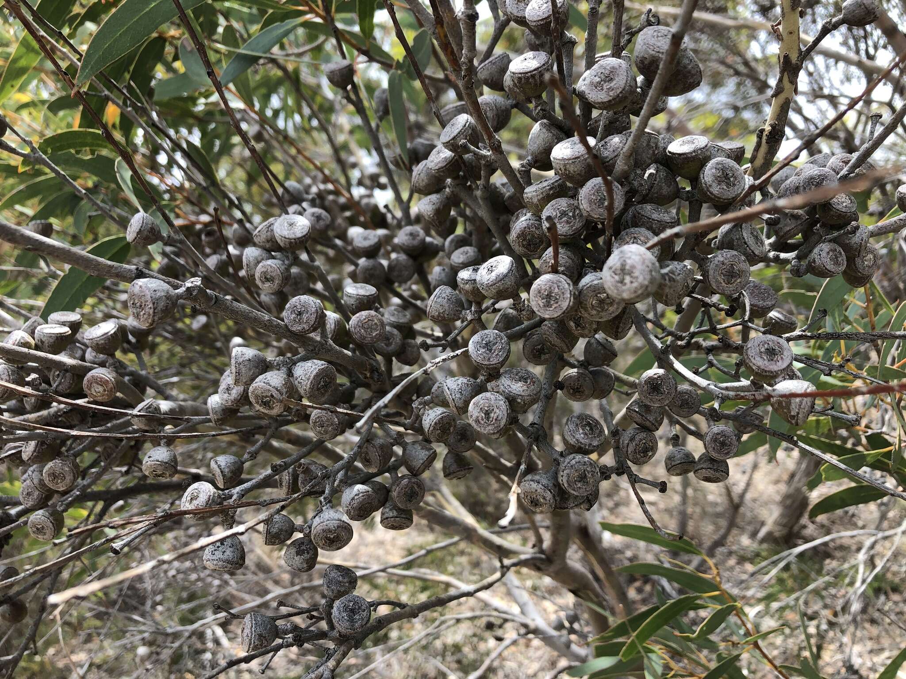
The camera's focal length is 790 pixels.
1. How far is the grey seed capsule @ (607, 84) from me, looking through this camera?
approx. 16.3 cm
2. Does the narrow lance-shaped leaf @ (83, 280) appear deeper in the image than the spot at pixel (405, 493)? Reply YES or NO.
YES
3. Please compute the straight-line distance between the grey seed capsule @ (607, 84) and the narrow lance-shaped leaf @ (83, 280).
approx. 17.1 cm
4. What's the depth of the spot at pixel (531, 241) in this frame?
approx. 17.2 cm
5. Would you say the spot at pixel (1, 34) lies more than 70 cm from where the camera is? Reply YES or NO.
NO
